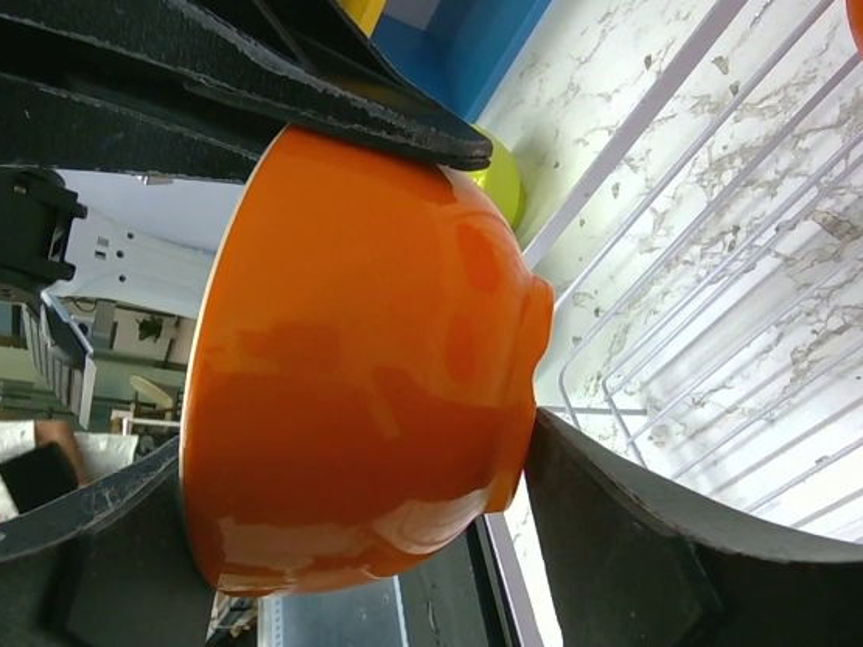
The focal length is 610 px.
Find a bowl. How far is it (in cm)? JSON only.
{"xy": [372, 335], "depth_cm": 10.1}
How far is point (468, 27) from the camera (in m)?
0.619
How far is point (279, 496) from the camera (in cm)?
10.2
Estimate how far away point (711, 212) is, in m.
0.332
